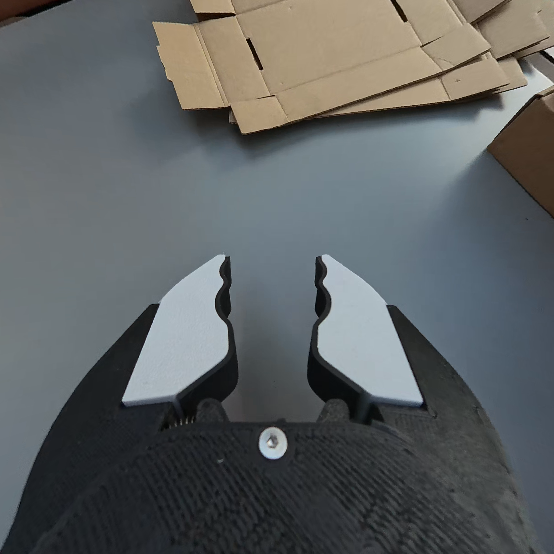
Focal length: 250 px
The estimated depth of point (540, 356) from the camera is 15.7 centimeters.
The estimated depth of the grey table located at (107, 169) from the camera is 22.7 centimeters.
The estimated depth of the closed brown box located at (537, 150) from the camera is 17.4 centimeters.
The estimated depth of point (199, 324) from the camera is 8.3 centimeters.
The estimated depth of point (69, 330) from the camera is 18.5 centimeters.
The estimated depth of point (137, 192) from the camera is 21.7 centimeters.
